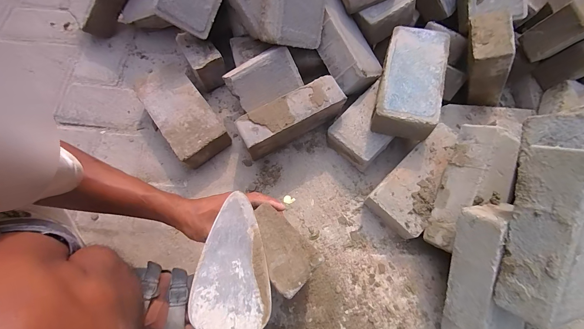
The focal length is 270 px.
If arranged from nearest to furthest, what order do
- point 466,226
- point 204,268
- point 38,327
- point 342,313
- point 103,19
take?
point 38,327 < point 204,268 < point 466,226 < point 342,313 < point 103,19

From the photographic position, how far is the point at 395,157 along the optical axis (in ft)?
1.884

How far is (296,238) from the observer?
1.091 ft

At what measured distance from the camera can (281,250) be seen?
328mm

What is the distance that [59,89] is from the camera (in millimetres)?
619

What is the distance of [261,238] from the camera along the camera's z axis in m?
0.331

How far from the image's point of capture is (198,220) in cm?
36.9

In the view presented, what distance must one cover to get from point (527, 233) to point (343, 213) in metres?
0.284

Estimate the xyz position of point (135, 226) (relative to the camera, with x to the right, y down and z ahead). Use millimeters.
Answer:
(-304, 120, 525)

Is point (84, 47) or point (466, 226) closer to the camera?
point (466, 226)

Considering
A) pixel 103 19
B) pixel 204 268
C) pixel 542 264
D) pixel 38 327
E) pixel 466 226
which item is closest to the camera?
pixel 38 327

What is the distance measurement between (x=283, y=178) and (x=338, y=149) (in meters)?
0.129

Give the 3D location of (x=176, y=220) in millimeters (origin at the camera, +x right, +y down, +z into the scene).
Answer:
(-160, 78, 374)

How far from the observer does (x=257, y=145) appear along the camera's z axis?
494mm

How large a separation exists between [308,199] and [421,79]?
1.011 ft

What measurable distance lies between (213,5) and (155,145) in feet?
1.009

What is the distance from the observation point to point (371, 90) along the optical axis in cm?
56.1

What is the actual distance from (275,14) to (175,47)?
0.313 metres

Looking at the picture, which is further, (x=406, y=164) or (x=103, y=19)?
(x=103, y=19)

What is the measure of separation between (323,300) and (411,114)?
366 millimetres

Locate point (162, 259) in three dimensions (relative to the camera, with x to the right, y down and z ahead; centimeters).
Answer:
(-24.8, 18.3, 51.9)

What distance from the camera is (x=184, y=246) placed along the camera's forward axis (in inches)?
20.68

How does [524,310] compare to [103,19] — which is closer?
[524,310]
